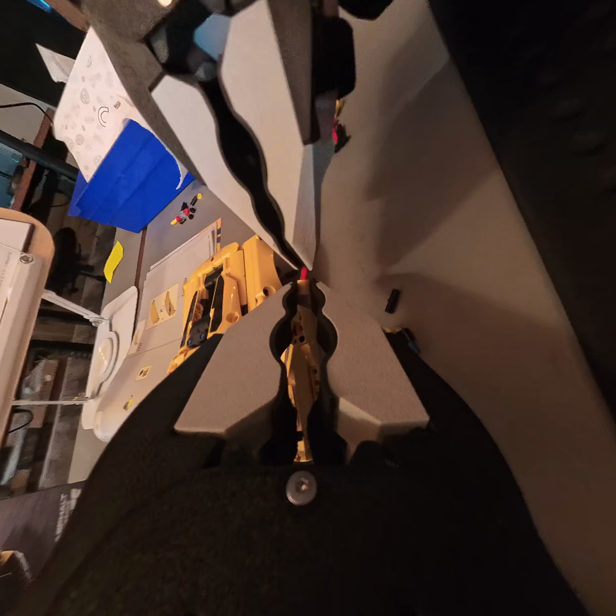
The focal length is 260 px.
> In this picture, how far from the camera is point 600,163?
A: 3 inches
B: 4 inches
B
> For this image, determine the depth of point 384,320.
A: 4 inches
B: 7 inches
B
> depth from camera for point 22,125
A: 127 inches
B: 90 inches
A
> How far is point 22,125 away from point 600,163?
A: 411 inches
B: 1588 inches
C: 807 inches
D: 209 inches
D
